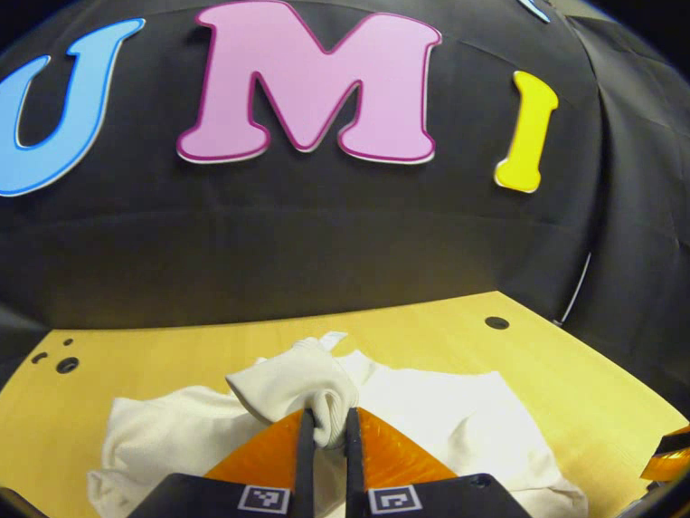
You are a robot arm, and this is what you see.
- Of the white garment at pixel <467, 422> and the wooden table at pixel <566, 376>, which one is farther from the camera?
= wooden table
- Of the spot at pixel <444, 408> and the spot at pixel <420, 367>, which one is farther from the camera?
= spot at pixel <420, 367>
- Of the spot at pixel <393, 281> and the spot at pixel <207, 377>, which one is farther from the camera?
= spot at pixel <393, 281>
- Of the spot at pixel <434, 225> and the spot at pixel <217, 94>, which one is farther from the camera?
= spot at pixel <434, 225>
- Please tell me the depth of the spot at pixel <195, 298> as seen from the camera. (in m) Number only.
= 0.427
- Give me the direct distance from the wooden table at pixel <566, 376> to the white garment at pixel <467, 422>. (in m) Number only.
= 0.247
